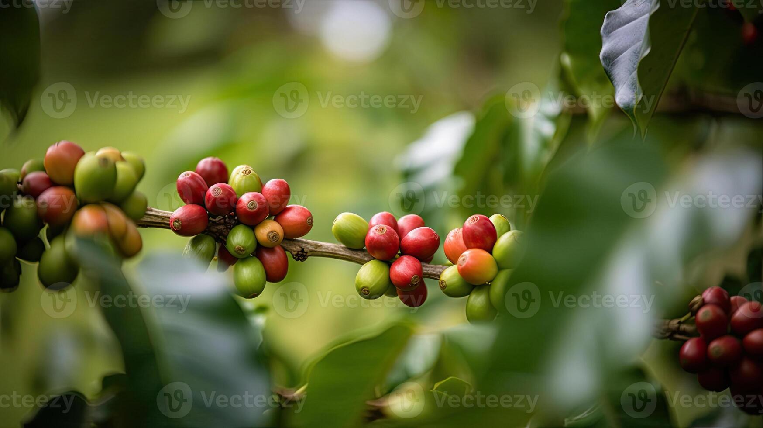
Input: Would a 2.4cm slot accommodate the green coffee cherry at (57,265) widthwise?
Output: Yes.
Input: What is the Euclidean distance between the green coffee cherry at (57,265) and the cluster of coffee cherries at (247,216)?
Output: That's roughly 6.1cm.
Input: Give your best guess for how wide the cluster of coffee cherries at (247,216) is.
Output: That'd be about 4.9cm.
